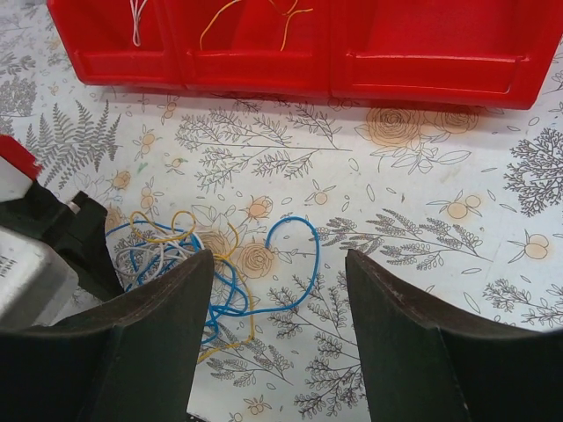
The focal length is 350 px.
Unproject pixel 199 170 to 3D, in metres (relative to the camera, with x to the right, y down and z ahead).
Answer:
(-0.069, -0.037, 0.287)

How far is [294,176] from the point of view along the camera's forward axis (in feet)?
0.850

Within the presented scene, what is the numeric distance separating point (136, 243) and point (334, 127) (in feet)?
0.613

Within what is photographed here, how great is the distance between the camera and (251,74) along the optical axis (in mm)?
251

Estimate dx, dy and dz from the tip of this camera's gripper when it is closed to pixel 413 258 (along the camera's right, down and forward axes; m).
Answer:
(0.085, 0.008, 0.070)

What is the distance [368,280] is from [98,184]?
0.951 feet

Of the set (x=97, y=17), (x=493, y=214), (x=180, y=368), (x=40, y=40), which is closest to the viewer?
(x=180, y=368)

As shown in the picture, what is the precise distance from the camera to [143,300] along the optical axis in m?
0.089

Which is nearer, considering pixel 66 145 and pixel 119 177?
pixel 119 177

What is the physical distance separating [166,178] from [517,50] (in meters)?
0.266

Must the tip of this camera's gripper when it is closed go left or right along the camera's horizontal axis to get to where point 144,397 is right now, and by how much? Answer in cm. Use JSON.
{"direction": "left", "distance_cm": 3.0}

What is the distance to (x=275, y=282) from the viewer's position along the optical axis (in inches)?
9.54

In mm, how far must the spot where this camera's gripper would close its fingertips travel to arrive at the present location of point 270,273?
99

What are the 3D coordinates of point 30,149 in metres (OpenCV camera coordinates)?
(-0.266, -0.070, 0.361)

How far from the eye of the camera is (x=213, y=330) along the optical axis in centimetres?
24.7

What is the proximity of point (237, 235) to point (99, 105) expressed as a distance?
21.3 centimetres

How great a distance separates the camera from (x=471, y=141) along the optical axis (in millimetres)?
226

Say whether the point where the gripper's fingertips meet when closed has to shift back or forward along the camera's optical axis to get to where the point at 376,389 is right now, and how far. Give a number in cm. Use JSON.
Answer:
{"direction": "back", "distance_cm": 4.6}

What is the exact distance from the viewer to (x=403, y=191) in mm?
232

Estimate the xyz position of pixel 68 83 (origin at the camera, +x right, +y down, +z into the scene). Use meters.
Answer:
(-0.232, -0.143, 0.371)

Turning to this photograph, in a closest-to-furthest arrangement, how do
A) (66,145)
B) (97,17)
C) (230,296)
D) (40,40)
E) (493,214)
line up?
(493,214) < (230,296) < (97,17) < (66,145) < (40,40)

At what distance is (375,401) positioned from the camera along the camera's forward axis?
4.11 inches

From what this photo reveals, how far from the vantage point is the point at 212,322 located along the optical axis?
24.7cm

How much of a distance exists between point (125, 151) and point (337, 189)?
0.202m

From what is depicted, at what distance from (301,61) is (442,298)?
0.580 ft

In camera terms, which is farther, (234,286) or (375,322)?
(234,286)
